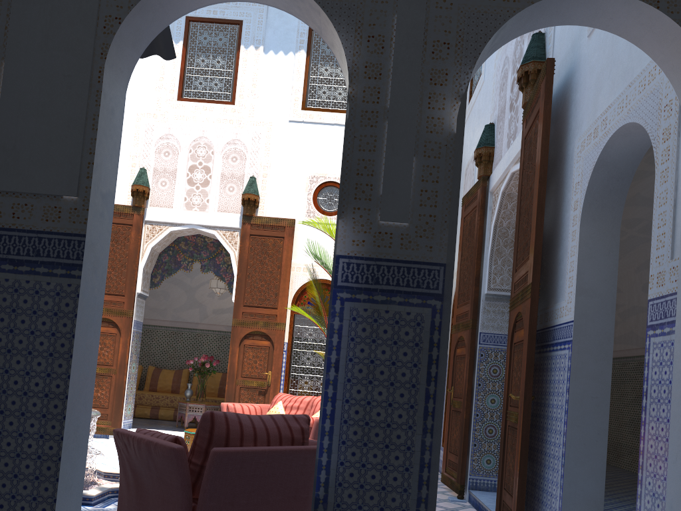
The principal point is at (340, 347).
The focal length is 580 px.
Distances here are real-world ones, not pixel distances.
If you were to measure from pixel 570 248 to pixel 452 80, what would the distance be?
1296mm

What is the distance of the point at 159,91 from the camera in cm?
647

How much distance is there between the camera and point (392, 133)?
5.45ft

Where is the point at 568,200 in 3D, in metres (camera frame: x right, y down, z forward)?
(1.09, -0.71, 2.80)

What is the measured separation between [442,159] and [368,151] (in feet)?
0.70

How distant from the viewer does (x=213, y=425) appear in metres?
2.29

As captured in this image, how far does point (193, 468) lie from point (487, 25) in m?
1.84

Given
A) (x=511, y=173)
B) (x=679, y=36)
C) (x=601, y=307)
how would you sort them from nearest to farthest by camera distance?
(x=679, y=36), (x=601, y=307), (x=511, y=173)

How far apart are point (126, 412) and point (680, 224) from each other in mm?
5750

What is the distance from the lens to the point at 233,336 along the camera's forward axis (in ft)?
20.4

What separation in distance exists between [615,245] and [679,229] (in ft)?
2.73

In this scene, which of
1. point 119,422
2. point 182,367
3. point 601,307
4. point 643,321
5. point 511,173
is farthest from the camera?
point 182,367

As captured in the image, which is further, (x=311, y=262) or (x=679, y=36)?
(x=311, y=262)

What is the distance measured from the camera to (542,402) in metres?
2.91

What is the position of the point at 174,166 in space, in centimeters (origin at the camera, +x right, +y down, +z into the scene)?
(-183, -199, 641)

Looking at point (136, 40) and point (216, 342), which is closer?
point (136, 40)

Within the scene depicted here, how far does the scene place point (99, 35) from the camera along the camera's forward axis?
5.59 ft

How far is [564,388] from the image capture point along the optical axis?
262 cm

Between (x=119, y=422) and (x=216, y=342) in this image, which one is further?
(x=216, y=342)

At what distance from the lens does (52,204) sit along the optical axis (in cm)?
168

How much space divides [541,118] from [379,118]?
161 centimetres

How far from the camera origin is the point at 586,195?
257 centimetres

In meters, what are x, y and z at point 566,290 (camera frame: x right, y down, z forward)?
(1.05, -0.26, 2.70)
